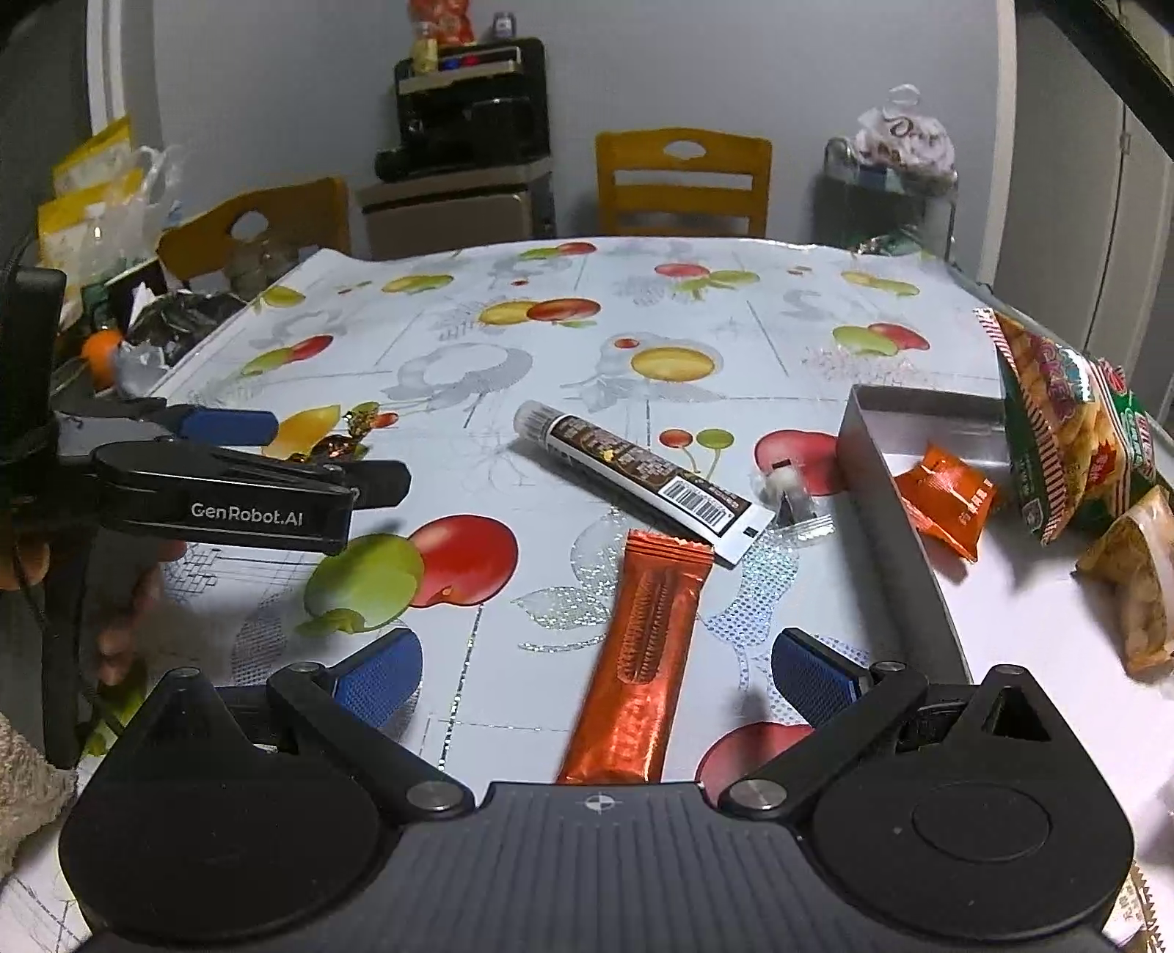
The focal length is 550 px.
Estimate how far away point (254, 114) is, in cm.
113.7
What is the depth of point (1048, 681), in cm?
14.3
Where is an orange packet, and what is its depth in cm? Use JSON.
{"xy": [629, 706], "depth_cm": 15.0}
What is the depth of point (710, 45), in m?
1.016
